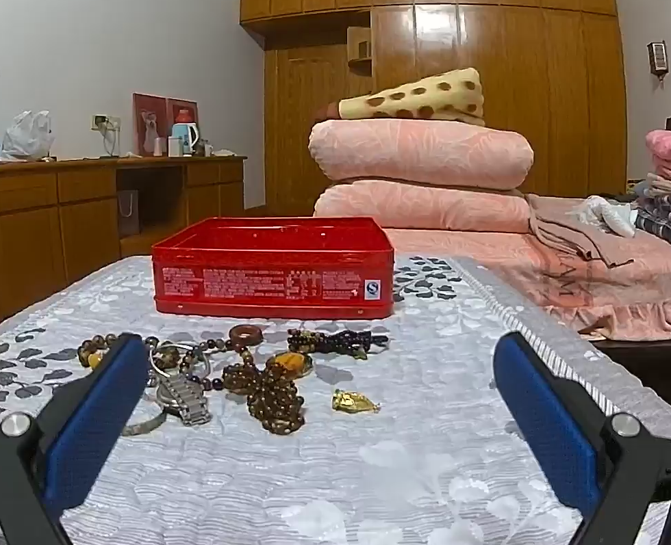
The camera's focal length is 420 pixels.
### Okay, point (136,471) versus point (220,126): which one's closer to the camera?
point (136,471)

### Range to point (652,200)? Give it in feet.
3.5

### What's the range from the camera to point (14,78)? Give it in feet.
4.9

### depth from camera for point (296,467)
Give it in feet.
0.7

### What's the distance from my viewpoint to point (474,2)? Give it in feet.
9.6

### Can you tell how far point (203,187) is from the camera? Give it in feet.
8.5

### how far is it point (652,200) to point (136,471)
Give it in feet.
4.9

